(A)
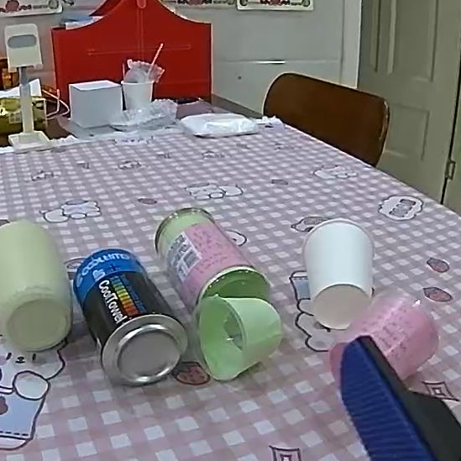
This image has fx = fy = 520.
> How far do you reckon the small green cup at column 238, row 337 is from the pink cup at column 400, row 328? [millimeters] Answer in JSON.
{"value_mm": 119}
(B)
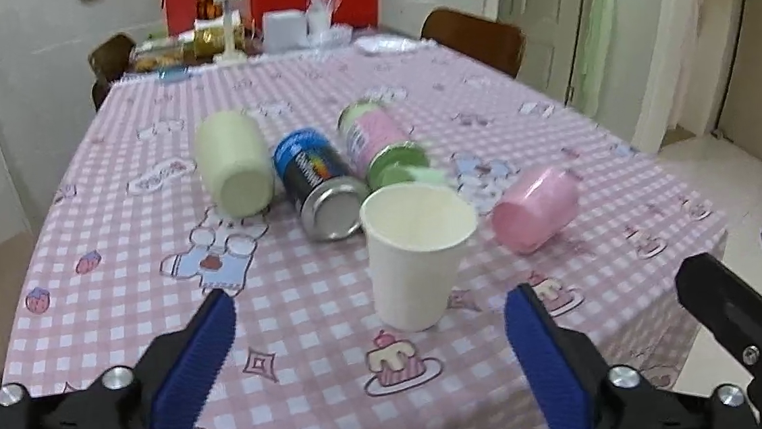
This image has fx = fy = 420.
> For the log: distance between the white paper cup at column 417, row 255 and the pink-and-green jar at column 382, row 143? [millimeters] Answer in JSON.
{"value_mm": 185}
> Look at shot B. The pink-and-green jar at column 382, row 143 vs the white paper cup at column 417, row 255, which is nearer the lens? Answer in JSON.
{"value": "white paper cup"}
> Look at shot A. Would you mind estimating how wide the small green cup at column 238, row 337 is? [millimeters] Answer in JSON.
{"value_mm": 66}
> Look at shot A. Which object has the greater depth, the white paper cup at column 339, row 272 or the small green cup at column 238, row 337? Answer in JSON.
{"value": "white paper cup"}
